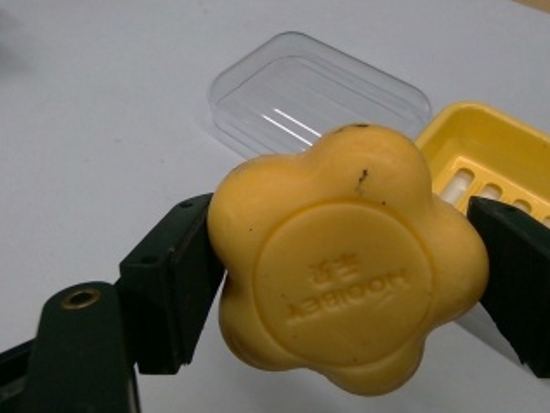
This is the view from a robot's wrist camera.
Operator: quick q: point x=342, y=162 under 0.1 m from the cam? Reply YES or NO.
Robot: YES
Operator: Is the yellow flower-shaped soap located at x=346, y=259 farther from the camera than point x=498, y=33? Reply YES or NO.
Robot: NO
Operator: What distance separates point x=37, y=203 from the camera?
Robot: The z-distance from the camera to point x=37, y=203 is 22.9 cm.
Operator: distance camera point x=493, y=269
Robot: From the viewpoint of this photo, point x=493, y=269 is 8.0 cm away.
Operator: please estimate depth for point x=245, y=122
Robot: The z-distance from the camera to point x=245, y=122 is 25.5 cm.
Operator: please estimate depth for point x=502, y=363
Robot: The distance between the lens and point x=502, y=363 is 16.3 cm.
